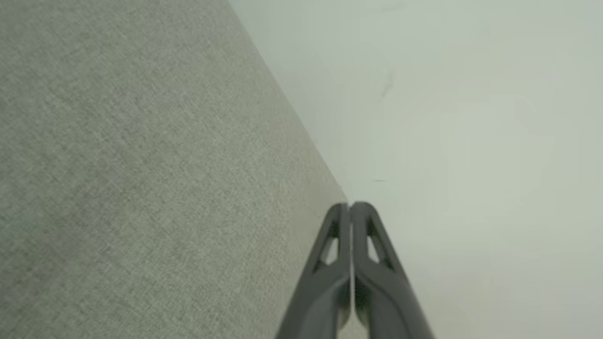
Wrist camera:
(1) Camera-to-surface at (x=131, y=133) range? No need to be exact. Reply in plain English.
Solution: By my estimate, the surface at (x=131, y=133) is 19 centimetres from the camera.
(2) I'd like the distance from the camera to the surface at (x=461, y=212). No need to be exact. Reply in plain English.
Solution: The surface at (x=461, y=212) lies at roughly 70 centimetres from the camera.
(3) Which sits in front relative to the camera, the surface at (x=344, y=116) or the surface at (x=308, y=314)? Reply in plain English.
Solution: Measured from the camera, the closer of the surface at (x=344, y=116) and the surface at (x=308, y=314) is the surface at (x=308, y=314).
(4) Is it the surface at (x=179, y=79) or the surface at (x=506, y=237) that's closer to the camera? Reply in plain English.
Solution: Out of the surface at (x=179, y=79) and the surface at (x=506, y=237), closest to the camera is the surface at (x=179, y=79).
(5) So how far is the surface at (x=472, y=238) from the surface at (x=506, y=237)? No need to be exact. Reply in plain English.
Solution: The 3D distance between the surface at (x=472, y=238) and the surface at (x=506, y=237) comes to 7 centimetres.
